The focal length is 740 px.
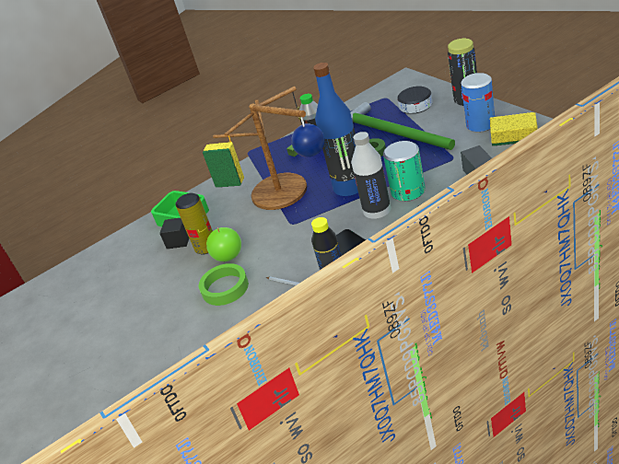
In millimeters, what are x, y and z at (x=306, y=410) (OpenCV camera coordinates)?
(-4, 205, 845)

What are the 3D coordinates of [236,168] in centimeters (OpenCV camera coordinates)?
(-15.4, -13.5, 154.3)

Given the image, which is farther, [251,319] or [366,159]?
[366,159]

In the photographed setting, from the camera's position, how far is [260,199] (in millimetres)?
1687

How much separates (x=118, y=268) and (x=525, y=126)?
0.951 metres

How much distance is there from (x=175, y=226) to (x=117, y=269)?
0.163 meters

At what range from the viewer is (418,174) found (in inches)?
60.83

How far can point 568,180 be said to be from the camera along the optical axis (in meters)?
0.955

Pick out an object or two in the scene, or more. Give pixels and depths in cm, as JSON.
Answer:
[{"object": "ball", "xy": [308, 140], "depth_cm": 145.0}, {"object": "sponge", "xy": [223, 165], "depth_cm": 153.6}, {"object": "bottle", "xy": [324, 242], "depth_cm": 138.1}]

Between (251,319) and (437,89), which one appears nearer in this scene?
(251,319)

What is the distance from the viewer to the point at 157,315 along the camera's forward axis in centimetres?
147.1

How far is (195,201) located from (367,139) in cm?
37.5

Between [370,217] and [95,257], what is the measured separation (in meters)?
0.644

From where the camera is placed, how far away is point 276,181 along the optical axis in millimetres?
1686

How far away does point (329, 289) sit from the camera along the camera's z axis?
78.6 cm

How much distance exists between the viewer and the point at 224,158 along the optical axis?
1525mm

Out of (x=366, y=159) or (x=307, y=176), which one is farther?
(x=307, y=176)

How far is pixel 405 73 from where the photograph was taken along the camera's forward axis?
203.7cm
